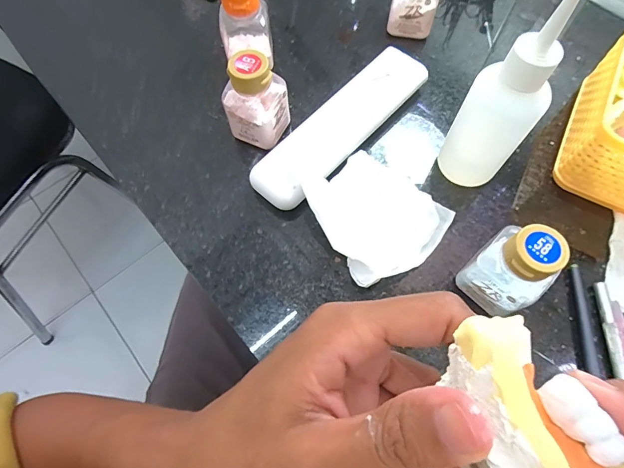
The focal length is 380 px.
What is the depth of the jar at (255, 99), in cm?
29.5
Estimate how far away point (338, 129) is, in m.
0.305
